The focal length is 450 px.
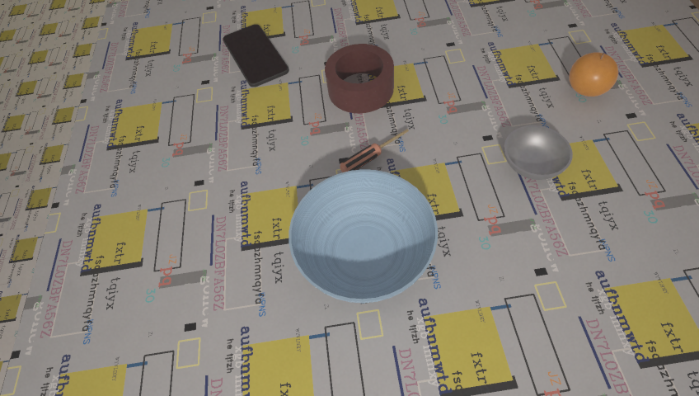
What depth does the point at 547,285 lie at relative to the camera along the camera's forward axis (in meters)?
0.542

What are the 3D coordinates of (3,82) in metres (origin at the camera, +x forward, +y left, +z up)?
(1.910, 1.470, 0.492)

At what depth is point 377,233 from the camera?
23.37 inches

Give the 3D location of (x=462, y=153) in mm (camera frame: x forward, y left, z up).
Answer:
(659, -166, 66)

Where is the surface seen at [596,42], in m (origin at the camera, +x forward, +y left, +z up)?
(0.763, -0.419, 0.264)

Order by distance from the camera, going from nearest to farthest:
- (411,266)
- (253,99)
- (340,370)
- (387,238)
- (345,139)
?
(340,370) → (411,266) → (387,238) → (345,139) → (253,99)

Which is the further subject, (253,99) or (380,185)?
(253,99)

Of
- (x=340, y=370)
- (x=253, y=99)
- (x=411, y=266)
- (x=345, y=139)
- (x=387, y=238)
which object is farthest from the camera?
(x=253, y=99)

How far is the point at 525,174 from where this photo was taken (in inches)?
23.55

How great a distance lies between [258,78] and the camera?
76.8 centimetres

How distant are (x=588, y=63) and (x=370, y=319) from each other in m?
0.487

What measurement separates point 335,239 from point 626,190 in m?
0.396

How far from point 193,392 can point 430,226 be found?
334mm

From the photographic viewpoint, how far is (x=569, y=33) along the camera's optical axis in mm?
780

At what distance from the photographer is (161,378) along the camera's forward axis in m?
0.519

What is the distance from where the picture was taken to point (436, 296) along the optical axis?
0.545 m

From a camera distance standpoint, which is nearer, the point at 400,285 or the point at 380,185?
the point at 400,285

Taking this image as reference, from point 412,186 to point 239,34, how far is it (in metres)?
0.491

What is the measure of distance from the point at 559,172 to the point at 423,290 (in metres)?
0.240

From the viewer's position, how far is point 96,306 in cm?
57.4

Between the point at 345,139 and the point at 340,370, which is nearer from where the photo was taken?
the point at 340,370

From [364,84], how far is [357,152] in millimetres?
105

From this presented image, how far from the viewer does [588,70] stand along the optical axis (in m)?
0.657
